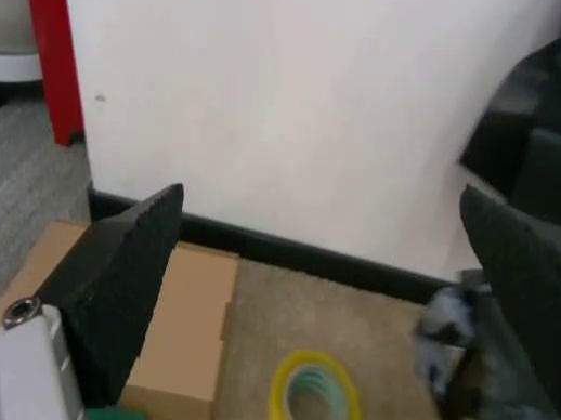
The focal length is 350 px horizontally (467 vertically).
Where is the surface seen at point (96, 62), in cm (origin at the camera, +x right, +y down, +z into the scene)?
(-28.6, -17.3, 54.7)

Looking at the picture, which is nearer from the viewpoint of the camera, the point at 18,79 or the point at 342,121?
the point at 342,121

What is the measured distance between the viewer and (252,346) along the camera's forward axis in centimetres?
56.6

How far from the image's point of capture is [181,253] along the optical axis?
57.1cm

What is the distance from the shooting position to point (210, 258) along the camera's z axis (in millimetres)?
578

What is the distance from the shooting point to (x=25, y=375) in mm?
63

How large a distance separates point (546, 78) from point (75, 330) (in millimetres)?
532

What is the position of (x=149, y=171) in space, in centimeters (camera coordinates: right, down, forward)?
(-22.7, -5.1, 61.7)

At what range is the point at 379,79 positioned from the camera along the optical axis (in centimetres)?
50.3

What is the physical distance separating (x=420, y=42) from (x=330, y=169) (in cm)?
19.5

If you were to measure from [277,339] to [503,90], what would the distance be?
43.2cm

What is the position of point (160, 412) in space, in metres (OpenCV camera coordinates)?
(-0.153, 0.195, 0.457)

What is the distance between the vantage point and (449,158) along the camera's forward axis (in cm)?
54.0

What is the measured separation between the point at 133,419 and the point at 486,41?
1.943 ft

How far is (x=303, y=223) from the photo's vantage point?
62.5 centimetres

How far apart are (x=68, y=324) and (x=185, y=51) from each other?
1.640ft

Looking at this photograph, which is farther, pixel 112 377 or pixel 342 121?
pixel 342 121

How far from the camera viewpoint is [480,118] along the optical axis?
1.574 feet

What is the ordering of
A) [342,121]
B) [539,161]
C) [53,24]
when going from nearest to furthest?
1. [539,161]
2. [342,121]
3. [53,24]

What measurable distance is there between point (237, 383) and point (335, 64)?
1.249ft

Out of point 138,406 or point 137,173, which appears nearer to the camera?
point 138,406

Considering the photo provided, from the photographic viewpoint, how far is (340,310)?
2.079 ft

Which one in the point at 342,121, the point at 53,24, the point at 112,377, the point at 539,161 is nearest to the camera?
the point at 112,377
